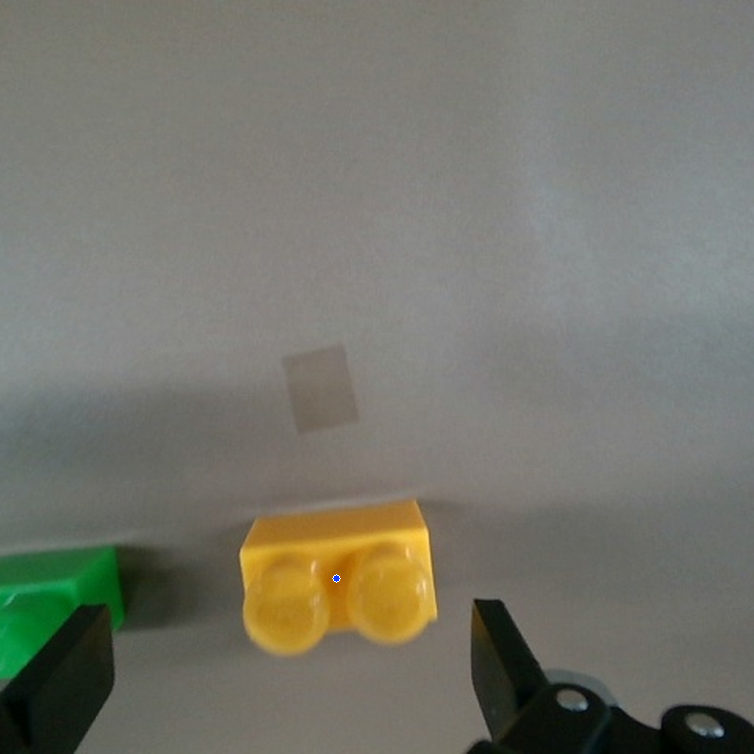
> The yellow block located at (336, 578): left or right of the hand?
right
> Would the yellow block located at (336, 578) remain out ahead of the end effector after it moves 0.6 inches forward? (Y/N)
Y
